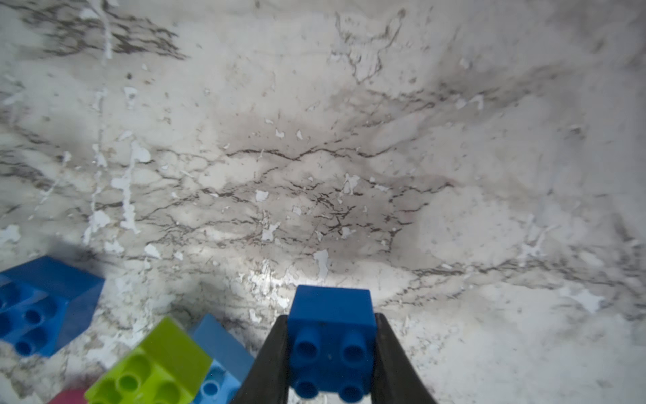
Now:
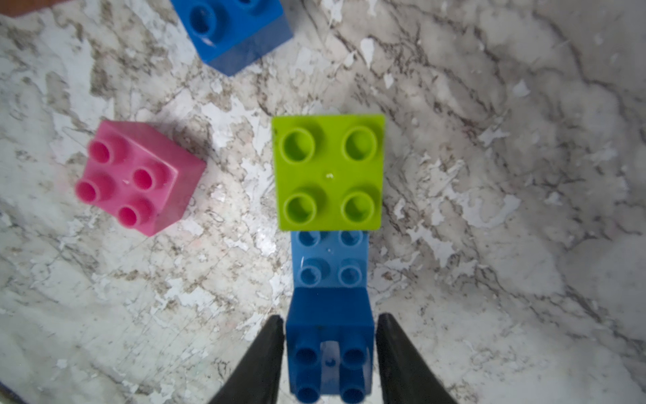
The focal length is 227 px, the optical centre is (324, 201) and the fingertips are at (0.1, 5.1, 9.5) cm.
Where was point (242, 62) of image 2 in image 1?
[89, 315]
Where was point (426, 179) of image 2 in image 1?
[254, 286]
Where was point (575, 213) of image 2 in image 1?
[370, 227]
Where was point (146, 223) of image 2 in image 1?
out of view
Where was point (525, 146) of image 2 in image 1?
[297, 221]
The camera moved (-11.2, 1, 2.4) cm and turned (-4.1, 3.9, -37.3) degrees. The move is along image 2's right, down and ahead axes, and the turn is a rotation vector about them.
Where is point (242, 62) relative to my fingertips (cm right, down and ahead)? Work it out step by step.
In image 1: (89, 315)
Lens distortion: small
Corrected for the turn = (89, 315) rotated by (4.1, -3.9, 37.3) degrees = (39, 124)
Disparity in x = 39 − 242 = -203 px
Pixels from centre = 39 − 324 = -285 px
Depth = (focal length × move right − pixels from centre × move ahead) ÷ disparity = (227 × (-11.2) − (-285) × 2.4) ÷ (-203) = (-2542.4 − (-684)) ÷ (-203) = -1858.4 ÷ (-203) = 9.2 cm
Right of the camera ≈ -3.3 cm
Down from the camera ≈ -5.2 cm
Offset = (right, down, depth) − fingertips = (-3.3, -5.2, 9.2) − (0.1, 5.1, 9.5) = (-3.4, -10.3, -0.3) cm
Would closing now pinch that exact spot? no
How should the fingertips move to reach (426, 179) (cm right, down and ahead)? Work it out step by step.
In image 1: (254, 286)
Lens distortion: small
Corrected for the turn = (254, 286) rotated by (4.1, -3.9, 37.3) degrees = (206, 206)
Disparity in x = 206 − 426 = -220 px
Pixels from centre = 206 − 324 = -118 px
Depth = (focal length × move right − pixels from centre × move ahead) ÷ disparity = (227 × (-11.2) − (-118) × 2.4) ÷ (-220) = (-2542.4 − (-283.2)) ÷ (-220) = -2259.2 ÷ (-220) = 10.3 cm
Right of the camera = (x − centre x) × depth ÷ focal length = (426 − 324) × 10.3 ÷ 227 = 4.6 cm
Down from the camera = (y − centre y) × depth ÷ focal length = (179 − 201) × 10.3 ÷ 227 = -1.0 cm
Offset = (right, down, depth) − fingertips = (4.6, -1.0, 10.3) − (0.1, 5.1, 9.5) = (4.5, -6.1, 0.8) cm
Would closing now pinch that exact spot? no
